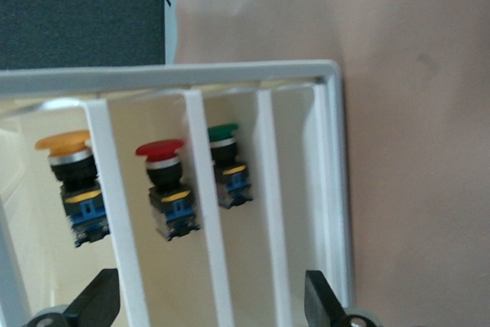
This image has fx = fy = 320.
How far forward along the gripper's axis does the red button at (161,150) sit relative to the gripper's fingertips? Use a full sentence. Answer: For the fingertips to be even with the red button at (161,150), the arm must advance 8.4 cm.
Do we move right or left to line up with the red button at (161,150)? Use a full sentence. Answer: Relative to the end effector, the red button at (161,150) falls on the left.
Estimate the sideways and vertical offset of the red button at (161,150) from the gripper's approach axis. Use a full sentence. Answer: In the gripper's frame, pointing the fingers straight at the red button at (161,150) calls for a shift of 4.4 cm left and 6.9 cm up.
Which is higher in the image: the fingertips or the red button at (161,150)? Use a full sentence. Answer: In the image, the red button at (161,150) appears higher than the fingertips.
